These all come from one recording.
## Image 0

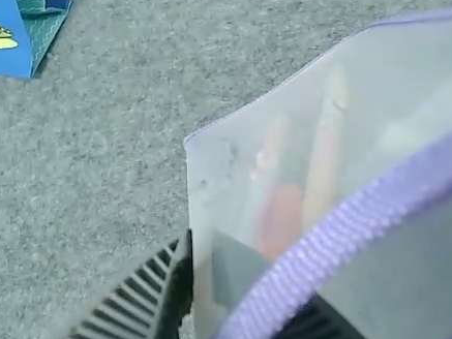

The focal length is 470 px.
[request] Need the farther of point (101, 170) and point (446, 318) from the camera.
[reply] Point (101, 170)
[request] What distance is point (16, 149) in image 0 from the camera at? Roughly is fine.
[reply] Around 393 millimeters
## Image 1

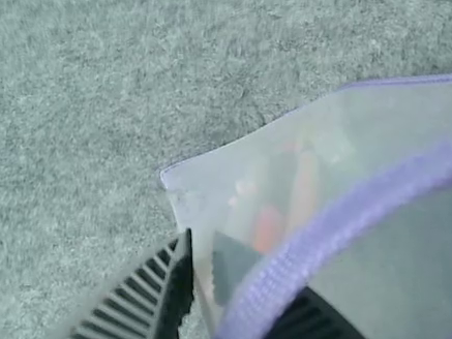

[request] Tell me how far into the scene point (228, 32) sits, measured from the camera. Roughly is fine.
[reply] Around 317 millimeters
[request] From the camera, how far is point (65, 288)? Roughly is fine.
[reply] Around 299 millimeters
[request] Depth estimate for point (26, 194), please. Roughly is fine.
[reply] Around 323 millimeters
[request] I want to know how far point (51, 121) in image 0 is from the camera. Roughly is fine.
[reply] Around 393 millimeters
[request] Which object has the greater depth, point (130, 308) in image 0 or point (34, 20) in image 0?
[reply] Point (34, 20) in image 0
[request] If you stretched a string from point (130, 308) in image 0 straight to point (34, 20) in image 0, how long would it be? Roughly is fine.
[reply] Around 389 millimeters
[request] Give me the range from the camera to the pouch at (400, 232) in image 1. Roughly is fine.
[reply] Around 258 millimeters
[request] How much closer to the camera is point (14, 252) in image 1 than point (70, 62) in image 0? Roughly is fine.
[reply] 98 millimeters
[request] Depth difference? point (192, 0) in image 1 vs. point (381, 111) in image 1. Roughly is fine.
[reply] Around 71 millimeters
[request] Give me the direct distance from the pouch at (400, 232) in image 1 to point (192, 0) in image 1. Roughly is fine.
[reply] Around 208 millimeters
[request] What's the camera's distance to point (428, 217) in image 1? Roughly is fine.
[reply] Around 257 millimeters
